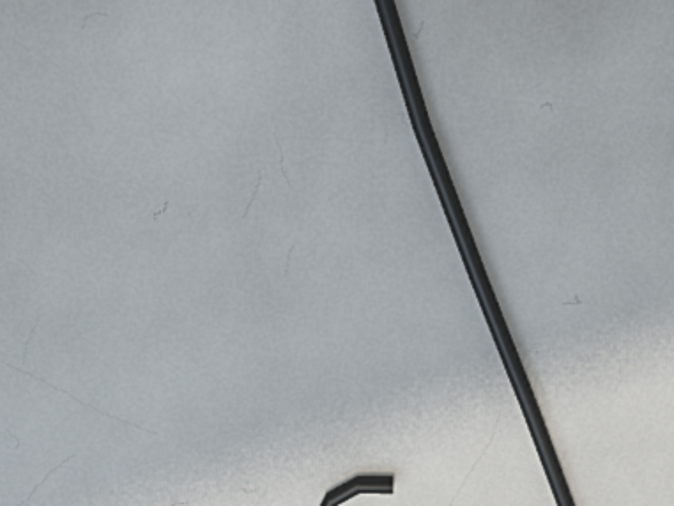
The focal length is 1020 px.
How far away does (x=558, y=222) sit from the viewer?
0.633 ft

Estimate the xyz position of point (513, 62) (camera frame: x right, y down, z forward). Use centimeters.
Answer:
(3.2, -3.5, 18.5)

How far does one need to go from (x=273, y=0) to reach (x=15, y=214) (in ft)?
0.206

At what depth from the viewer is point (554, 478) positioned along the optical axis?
20.4 cm

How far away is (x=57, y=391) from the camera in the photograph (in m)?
0.201

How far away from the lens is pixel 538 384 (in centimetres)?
20.2

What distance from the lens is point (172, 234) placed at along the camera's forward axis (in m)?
0.192

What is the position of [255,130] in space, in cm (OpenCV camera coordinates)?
(-1.5, -2.3, 18.7)

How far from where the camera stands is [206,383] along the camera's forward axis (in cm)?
20.1

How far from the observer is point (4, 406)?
20.1cm

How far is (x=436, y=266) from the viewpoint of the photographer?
0.640ft

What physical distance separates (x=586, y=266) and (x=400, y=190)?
3.9 centimetres

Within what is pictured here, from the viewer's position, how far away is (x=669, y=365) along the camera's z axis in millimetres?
201

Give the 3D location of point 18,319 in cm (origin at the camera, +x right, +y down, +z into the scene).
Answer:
(-6.1, 1.3, 19.6)
